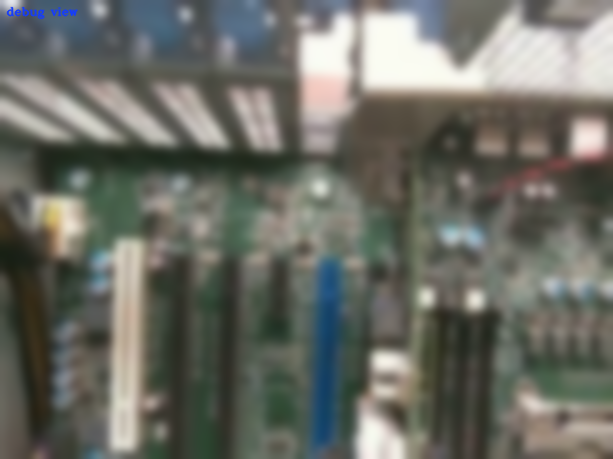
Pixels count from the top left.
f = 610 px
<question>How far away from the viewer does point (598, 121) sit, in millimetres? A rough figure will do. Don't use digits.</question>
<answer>Two hundred thirty-six millimetres.</answer>
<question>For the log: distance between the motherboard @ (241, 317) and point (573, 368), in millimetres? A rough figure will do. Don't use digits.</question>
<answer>One hundred forty-seven millimetres.</answer>
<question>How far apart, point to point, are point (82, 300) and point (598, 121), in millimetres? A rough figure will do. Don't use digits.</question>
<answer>Two hundred twenty-two millimetres.</answer>
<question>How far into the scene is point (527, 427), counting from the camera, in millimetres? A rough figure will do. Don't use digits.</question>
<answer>Two hundred forty-nine millimetres.</answer>
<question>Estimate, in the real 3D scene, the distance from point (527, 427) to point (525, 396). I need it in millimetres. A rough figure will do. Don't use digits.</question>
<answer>Thirteen millimetres.</answer>
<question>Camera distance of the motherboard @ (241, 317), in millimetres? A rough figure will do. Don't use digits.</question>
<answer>Two hundred fifty-seven millimetres.</answer>
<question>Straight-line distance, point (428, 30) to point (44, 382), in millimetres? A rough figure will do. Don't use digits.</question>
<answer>Two hundred four millimetres.</answer>
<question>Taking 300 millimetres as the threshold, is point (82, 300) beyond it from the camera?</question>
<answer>No.</answer>
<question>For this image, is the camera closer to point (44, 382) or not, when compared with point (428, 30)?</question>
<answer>No.</answer>
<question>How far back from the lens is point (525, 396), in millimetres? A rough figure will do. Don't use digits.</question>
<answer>Two hundred fifty-five millimetres.</answer>
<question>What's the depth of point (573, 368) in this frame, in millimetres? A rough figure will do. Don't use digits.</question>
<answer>Two hundred fifty-six millimetres.</answer>
